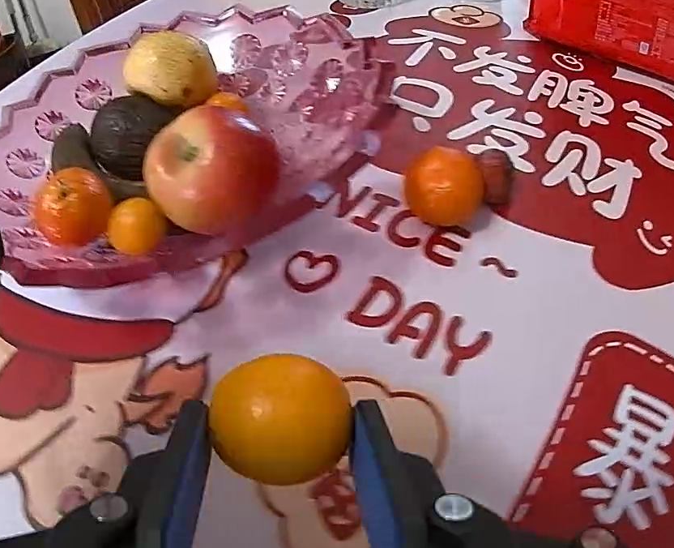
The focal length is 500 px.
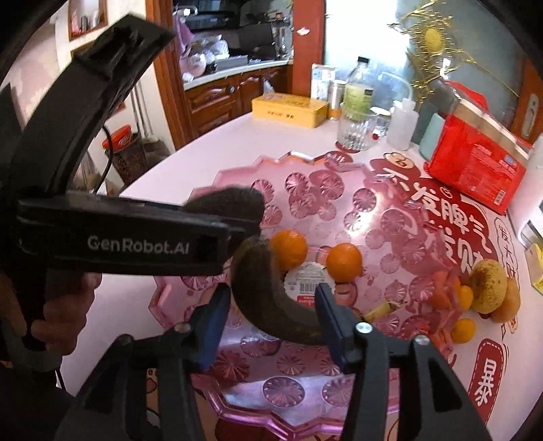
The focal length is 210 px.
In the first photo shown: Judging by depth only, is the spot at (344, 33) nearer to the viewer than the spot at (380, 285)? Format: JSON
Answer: {"answer": false}
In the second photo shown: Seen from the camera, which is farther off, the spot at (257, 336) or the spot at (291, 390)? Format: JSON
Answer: {"answer": "spot at (257, 336)"}
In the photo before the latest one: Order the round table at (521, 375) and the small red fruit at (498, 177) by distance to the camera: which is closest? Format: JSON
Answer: {"answer": "round table"}
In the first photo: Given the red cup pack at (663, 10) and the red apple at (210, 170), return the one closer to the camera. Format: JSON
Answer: {"answer": "red apple"}
